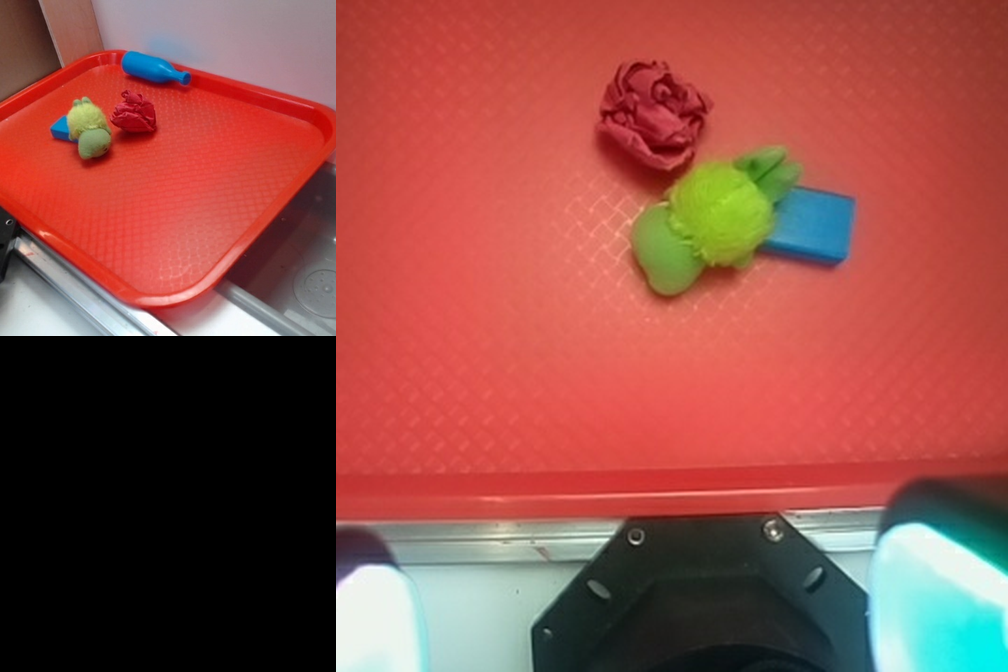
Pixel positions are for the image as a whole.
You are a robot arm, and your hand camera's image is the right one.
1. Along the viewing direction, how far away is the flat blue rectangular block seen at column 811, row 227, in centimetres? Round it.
approx. 28 centimetres
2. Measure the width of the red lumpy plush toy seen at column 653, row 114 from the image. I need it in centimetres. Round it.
approx. 5 centimetres
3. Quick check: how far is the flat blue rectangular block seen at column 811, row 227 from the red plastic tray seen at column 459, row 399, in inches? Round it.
approx. 7 inches
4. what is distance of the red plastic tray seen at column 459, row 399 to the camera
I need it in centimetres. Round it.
approx. 29 centimetres
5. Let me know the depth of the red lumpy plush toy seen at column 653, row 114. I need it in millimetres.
approx. 260 millimetres
